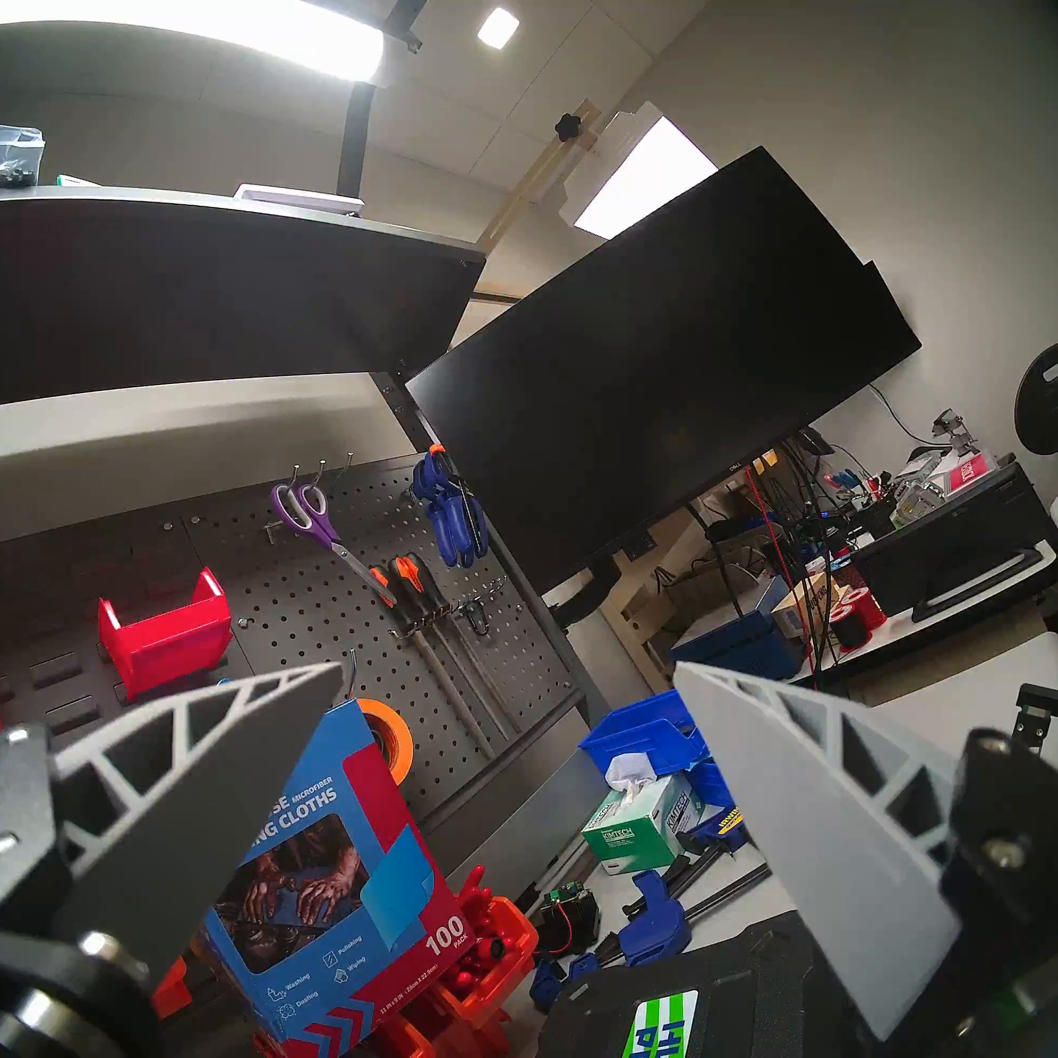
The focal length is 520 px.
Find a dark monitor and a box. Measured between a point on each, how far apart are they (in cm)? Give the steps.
Dark monitor: at (713, 328), depth: about 65.0 cm
Box: at (633, 835), depth: about 64.2 cm
Difference across the image: about 66.7 cm
Depth difference = 65.0 - 64.2 = 0.8 cm
Distance = sqrt(difference across the image^2 + depth difference^2) = sqrt(66.7^2 + 0.8^2) = 66.7 cm
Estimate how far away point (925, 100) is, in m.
1.53
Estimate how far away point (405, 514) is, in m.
0.86
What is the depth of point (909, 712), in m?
0.59
